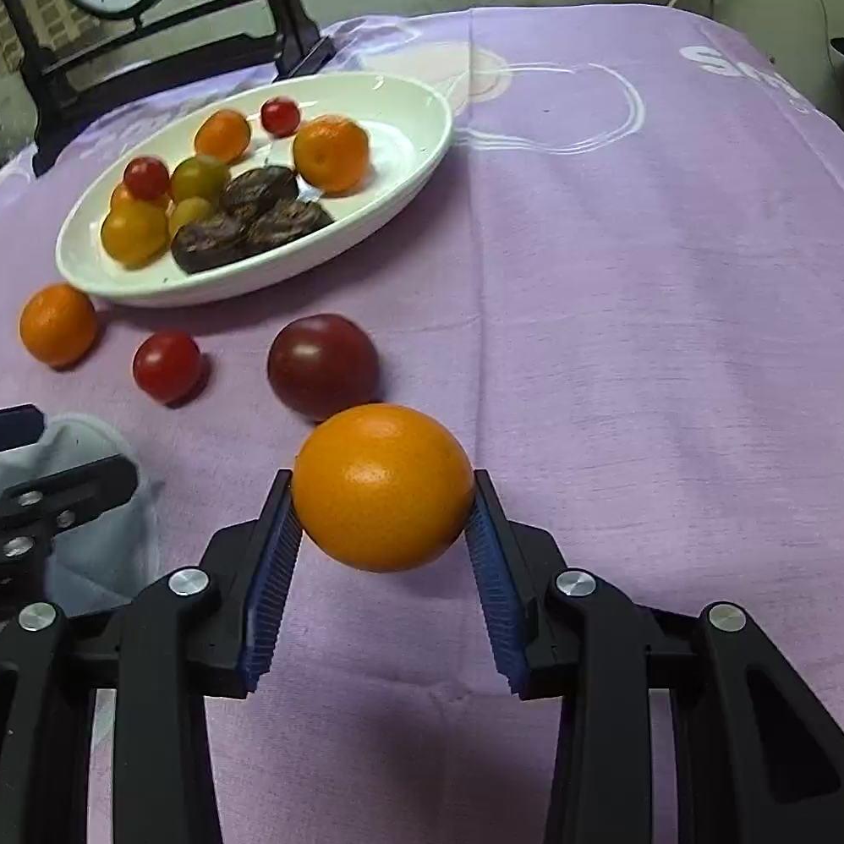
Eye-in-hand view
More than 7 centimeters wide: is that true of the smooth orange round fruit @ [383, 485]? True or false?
false
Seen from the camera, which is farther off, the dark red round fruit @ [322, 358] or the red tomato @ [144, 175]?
the red tomato
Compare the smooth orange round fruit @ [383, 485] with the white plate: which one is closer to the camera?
the smooth orange round fruit
